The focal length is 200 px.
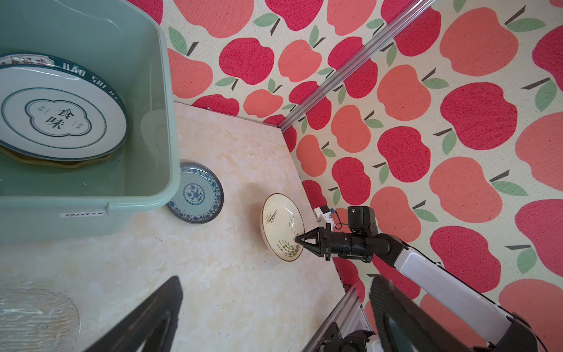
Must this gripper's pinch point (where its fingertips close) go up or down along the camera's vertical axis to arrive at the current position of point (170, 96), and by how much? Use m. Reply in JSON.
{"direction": "up", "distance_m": 0.167}

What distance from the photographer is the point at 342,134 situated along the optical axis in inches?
31.98

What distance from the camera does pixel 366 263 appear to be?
0.771 meters

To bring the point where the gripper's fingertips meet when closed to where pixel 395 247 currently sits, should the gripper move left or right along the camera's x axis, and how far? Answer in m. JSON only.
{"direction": "right", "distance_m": 0.281}

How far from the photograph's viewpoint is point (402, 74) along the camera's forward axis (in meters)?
0.676

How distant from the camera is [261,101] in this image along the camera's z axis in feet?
2.548

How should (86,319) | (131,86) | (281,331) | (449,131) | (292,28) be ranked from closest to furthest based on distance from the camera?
1. (86,319)
2. (131,86)
3. (281,331)
4. (292,28)
5. (449,131)

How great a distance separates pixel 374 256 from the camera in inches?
29.49

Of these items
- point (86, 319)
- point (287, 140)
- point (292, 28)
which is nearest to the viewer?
point (86, 319)

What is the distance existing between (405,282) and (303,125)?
2.290ft

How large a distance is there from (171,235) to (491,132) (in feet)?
2.825

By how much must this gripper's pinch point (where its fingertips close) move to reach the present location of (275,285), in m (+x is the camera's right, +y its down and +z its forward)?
(-0.003, 0.240, 0.448)

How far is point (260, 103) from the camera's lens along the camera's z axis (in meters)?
0.794

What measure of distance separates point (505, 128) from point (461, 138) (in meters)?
0.087

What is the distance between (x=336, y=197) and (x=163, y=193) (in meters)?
0.714

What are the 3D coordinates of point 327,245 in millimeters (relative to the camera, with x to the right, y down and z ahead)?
(135, 183, 526)

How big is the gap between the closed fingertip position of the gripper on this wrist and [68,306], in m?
0.373

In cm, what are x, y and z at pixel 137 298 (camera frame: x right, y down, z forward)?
(-23.7, 20.1, 33.5)

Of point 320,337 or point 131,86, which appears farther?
point 320,337

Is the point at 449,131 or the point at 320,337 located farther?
the point at 449,131

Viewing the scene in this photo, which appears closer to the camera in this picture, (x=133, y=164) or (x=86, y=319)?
(x=86, y=319)

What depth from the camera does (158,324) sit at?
0.076m

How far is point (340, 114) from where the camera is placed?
81.5 centimetres

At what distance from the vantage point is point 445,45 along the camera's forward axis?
60.5 cm

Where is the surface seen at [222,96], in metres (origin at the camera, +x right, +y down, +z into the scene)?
(-0.186, -0.240, 0.668)

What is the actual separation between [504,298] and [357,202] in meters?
0.448

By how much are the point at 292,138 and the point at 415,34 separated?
0.568 m
